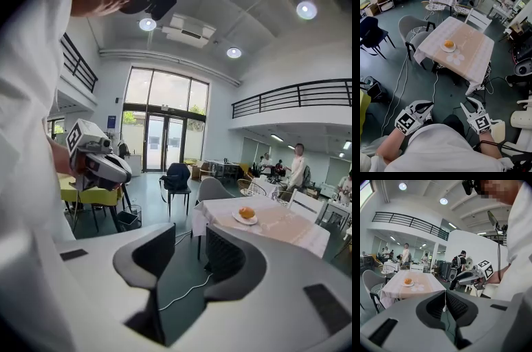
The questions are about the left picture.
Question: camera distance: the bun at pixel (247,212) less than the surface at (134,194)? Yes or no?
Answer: yes

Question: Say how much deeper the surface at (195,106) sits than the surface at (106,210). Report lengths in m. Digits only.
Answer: 2.3

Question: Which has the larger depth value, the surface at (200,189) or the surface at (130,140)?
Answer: surface at (130,140)

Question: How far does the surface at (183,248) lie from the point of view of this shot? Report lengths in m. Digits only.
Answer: 1.1

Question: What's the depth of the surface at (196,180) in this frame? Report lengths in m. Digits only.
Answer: 3.8

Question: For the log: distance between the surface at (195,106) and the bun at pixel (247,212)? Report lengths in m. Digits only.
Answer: 4.9

